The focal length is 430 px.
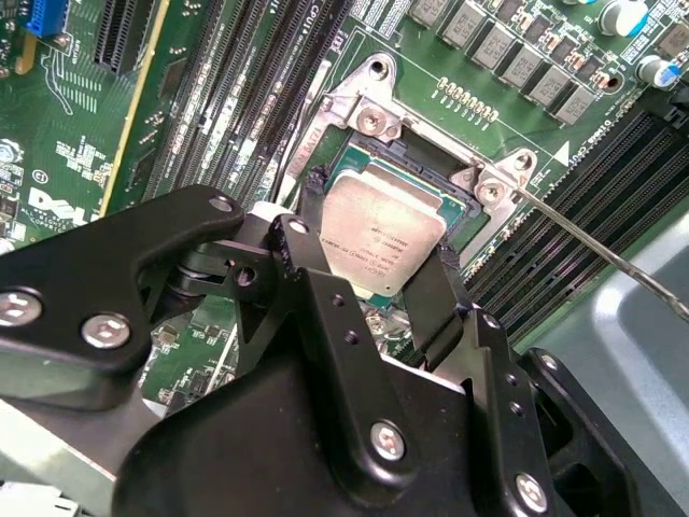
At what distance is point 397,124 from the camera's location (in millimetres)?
131

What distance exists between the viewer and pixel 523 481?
0.070 metres

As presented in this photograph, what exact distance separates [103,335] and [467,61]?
115mm

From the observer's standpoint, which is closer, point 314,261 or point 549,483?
point 549,483

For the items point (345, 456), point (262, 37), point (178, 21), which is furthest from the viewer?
point (262, 37)

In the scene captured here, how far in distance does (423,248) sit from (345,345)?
79mm

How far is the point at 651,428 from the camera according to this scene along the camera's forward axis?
132 mm

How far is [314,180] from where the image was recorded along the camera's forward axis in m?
0.137

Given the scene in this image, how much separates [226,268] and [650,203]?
0.142 metres

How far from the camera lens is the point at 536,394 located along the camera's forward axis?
0.346ft

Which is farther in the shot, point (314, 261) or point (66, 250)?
point (314, 261)

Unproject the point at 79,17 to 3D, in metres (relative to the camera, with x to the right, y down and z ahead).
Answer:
(-0.074, -0.067, 0.118)

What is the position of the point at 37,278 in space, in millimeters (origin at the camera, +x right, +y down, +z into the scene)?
(-47, 3, 64)

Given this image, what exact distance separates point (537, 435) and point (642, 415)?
3.22 inches

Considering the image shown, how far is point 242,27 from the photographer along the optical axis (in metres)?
0.118

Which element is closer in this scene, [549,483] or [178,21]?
[549,483]

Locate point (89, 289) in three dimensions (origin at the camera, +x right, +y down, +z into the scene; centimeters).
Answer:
(-4.0, 0.5, 6.7)

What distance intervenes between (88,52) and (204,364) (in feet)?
0.440

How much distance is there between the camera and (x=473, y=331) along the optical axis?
0.109 m

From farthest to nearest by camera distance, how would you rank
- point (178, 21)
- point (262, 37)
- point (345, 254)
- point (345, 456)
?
point (345, 254)
point (262, 37)
point (178, 21)
point (345, 456)

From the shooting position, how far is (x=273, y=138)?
0.135 m

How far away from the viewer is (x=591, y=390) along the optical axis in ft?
0.506

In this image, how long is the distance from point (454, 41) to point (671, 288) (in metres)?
0.115
